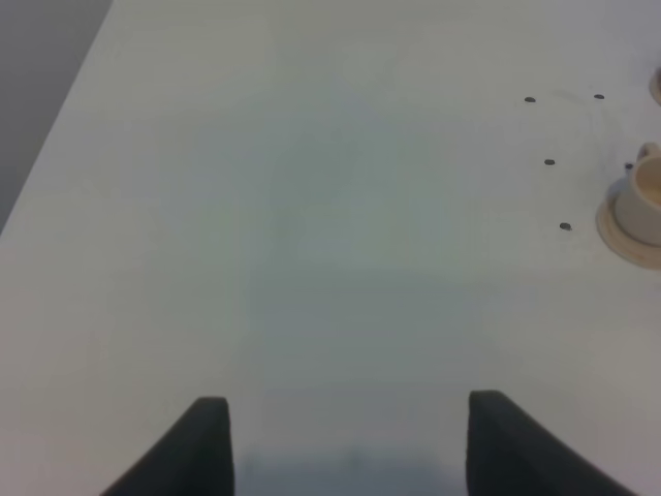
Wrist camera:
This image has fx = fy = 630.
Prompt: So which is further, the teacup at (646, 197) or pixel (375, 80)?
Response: pixel (375, 80)

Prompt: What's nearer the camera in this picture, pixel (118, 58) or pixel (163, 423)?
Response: pixel (163, 423)

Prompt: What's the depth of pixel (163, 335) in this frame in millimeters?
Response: 368 mm

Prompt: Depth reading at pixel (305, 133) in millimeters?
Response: 466 mm

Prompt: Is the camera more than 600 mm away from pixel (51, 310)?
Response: no

